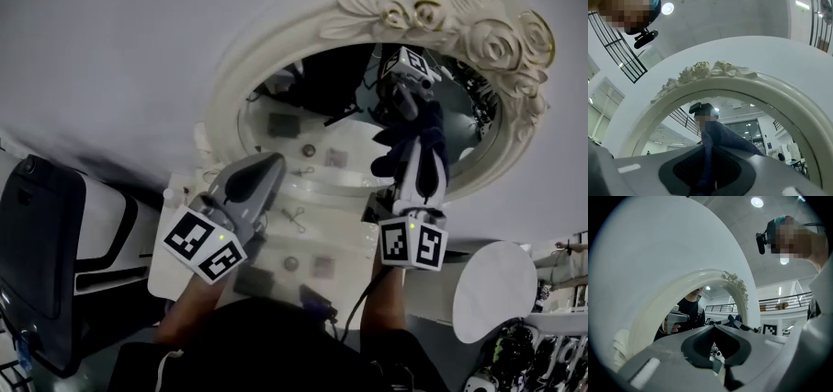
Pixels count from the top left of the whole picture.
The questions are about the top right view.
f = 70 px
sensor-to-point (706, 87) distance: 20 centimetres
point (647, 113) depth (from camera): 19 centimetres
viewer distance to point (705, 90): 21 centimetres
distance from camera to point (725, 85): 18 centimetres
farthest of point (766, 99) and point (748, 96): Point (748, 96)
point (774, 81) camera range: 11 centimetres
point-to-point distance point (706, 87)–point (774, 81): 16 centimetres
